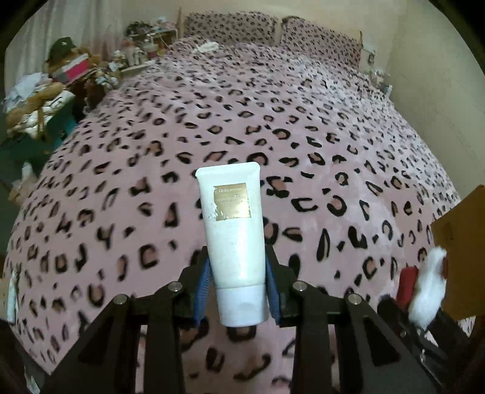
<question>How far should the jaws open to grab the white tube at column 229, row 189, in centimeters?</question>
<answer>3.2 centimeters</answer>
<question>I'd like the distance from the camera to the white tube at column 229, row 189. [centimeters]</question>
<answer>11.6 centimeters</answer>
